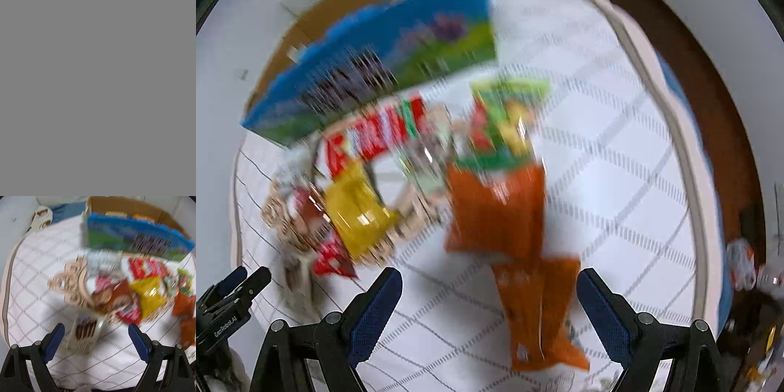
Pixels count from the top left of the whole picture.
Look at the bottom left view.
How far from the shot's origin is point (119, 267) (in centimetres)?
22.0

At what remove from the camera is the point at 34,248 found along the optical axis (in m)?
0.230

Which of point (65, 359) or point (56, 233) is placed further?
point (56, 233)

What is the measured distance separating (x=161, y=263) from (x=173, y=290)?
0.092 metres

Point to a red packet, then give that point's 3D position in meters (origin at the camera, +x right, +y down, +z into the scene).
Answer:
(145, 268), at (0.125, -0.068, 0.217)

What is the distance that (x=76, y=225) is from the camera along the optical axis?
0.847 feet

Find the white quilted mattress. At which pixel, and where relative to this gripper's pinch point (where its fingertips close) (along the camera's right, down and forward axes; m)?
[38,280], offset (-0.166, -0.080, 0.094)

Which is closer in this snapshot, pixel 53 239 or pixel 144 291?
pixel 144 291

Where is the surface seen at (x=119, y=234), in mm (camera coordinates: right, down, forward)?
(44, -125, 161)

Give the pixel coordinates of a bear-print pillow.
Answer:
(42, 215)

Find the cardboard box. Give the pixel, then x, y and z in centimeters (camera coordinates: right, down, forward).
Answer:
(133, 230), at (7.3, -13.0, 14.8)

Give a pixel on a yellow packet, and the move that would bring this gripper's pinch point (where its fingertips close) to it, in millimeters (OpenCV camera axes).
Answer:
(148,292), offset (119, -45, 63)

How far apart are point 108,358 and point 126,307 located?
0.474 feet

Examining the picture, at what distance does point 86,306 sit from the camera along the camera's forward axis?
0.213 meters

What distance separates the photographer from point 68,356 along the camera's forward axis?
205mm

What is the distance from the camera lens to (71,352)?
20.4 cm

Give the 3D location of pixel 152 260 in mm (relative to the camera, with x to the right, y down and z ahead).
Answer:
(163, -102, 229)

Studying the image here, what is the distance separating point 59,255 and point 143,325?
28.8 cm

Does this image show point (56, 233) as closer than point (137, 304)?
No

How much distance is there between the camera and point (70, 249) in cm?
22.6

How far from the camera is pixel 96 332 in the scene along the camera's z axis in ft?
0.683

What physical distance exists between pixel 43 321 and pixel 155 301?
11.57 inches
